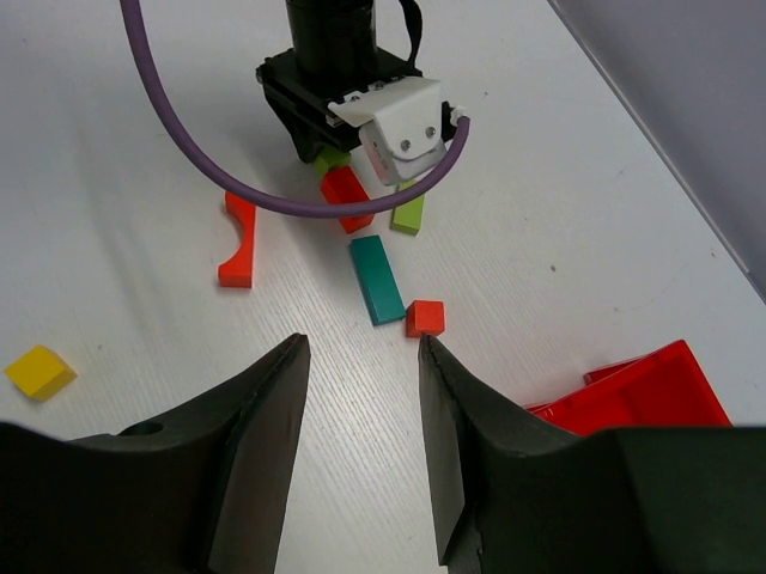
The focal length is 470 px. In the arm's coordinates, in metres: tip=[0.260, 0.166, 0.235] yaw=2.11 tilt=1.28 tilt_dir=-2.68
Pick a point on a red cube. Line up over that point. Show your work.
Red cube: pixel (425, 317)
Spot straight below the gripper: (303, 423)
Gap right in the image: about 0.088 m
Gap up in the image: about 0.081 m
Image right, in the arm's axes = (cos(yaw), sin(yaw)) = (cos(2.11), sin(2.11)) = (-0.513, 0.858)
Image up, in the arm's axes = (-sin(yaw), cos(yaw)) = (-0.858, -0.513)
Move = gap right * image right + gap up * image up = 0.088 * (-0.513, 0.858) + 0.081 * (-0.858, -0.513) = (-0.115, 0.034) m
Goal = tip + move = (0.260, 0.166) + (-0.115, 0.034) = (0.145, 0.200) m
Length of the move = sqrt((-0.115)^2 + 0.034^2) = 0.120 m
Lined up before the move (within 0.02 m)? 0.120 >= 0.02, so no
